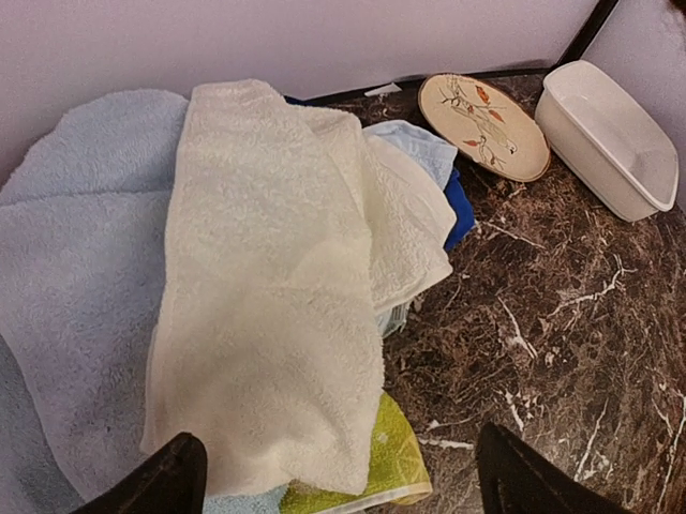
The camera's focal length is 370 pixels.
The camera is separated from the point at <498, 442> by 8.4cm.
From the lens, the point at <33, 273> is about 12.4cm away.
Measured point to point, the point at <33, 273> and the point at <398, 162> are 27.6cm apart.
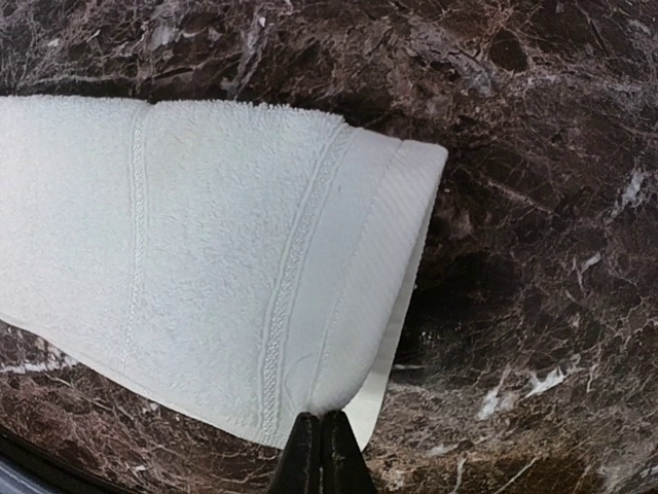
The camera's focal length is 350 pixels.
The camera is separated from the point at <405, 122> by 11.3cm.
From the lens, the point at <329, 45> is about 11.1cm away.
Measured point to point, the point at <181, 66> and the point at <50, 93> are 7.6cm apart.
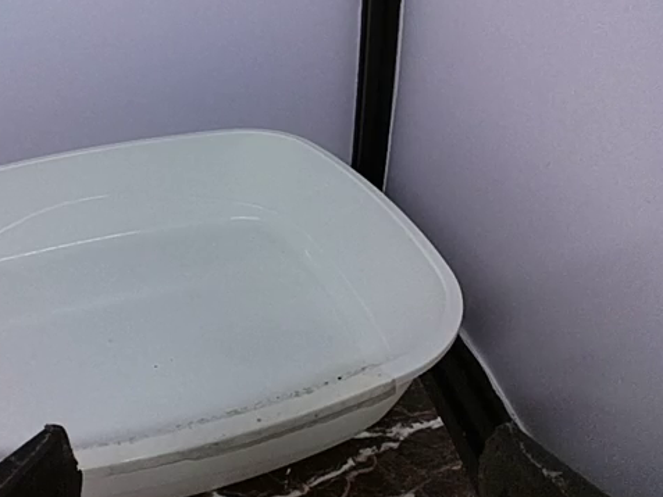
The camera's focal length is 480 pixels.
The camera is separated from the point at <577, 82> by 23.7cm.
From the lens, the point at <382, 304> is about 28.1cm away.
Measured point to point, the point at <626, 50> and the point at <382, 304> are 19.7cm apart.
